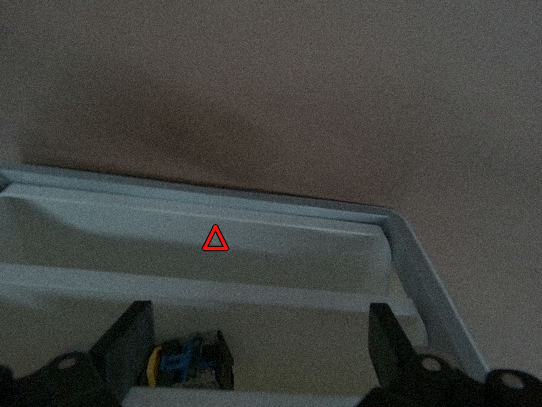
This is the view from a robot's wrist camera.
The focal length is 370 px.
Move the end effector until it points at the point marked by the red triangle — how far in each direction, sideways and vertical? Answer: 1.5 in to the left and 0.7 in up
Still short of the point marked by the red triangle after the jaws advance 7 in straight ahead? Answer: nope
